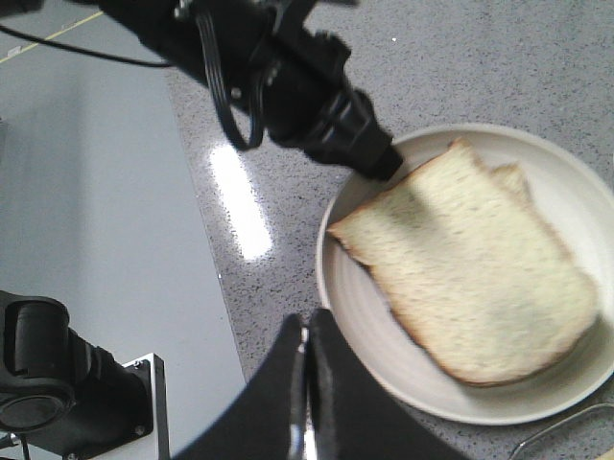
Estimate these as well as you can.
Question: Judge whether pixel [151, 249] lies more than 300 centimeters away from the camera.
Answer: No

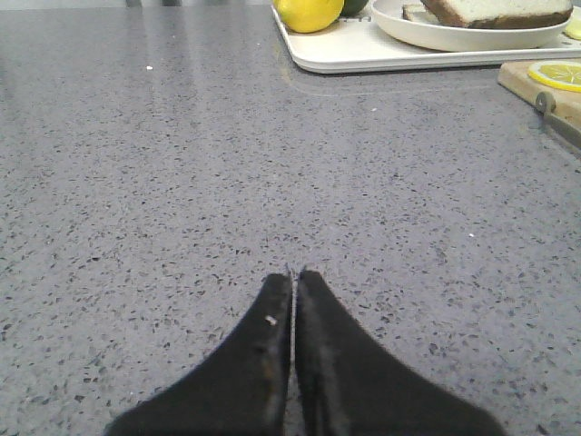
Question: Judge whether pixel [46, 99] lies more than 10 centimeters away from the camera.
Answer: Yes

